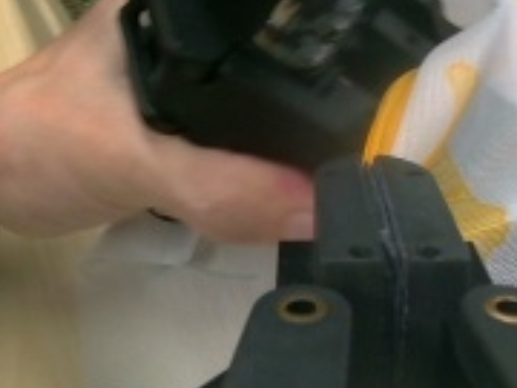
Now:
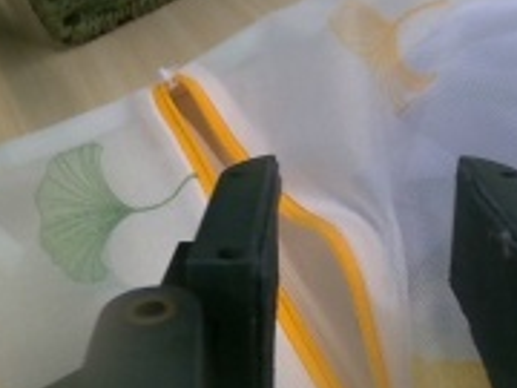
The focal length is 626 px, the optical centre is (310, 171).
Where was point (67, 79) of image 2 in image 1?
hidden
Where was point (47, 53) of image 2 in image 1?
hidden
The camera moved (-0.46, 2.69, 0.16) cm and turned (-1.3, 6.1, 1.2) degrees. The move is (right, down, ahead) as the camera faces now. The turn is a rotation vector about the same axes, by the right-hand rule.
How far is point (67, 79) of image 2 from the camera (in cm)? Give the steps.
In image 1: hidden, so can't triangulate
Depth ≈ 27.0 cm
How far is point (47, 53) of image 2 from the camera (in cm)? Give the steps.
In image 1: hidden, so can't triangulate
Depth ≈ 28.3 cm
